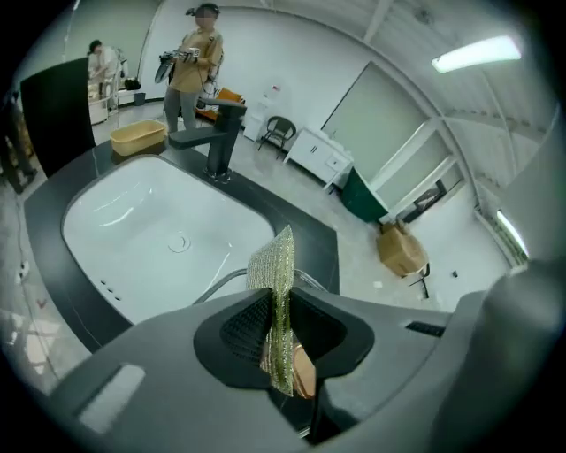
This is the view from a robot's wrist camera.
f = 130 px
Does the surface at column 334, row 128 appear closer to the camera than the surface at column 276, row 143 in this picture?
yes
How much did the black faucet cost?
Can't tell from the photo
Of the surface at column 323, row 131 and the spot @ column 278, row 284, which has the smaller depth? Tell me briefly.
I'd say the spot @ column 278, row 284.
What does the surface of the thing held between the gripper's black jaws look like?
Shiny and mesh-like
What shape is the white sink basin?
It is a rectangle with rounded corners.
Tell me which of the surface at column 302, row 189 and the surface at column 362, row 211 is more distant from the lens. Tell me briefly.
Farther: the surface at column 362, row 211
